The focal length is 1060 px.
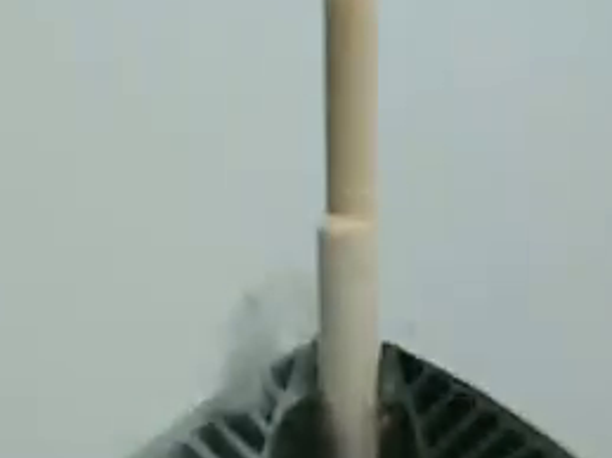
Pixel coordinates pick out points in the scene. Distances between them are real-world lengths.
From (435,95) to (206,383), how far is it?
0.129 metres

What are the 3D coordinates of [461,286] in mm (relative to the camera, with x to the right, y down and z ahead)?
(57, 21, 386)

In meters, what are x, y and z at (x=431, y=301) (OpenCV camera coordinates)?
(0.045, 0.026, 0.383)

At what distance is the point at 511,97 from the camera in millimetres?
385

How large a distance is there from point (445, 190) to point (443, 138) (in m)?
0.019

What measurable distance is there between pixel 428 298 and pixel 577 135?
0.085 meters

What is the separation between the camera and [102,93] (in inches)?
14.05

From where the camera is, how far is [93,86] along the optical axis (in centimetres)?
35.6

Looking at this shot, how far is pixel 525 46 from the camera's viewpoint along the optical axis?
1.261 ft

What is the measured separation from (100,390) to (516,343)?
0.490 feet

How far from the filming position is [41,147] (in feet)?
1.166

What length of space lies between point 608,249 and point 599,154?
37 millimetres

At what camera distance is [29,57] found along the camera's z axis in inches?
13.88

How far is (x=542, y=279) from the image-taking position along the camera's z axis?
0.395m

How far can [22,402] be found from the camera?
0.360 meters

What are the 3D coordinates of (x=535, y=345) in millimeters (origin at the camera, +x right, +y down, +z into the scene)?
(86, 44, 396)

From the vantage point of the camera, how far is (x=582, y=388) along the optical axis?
15.87 inches

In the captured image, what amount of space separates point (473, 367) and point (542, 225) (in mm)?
59
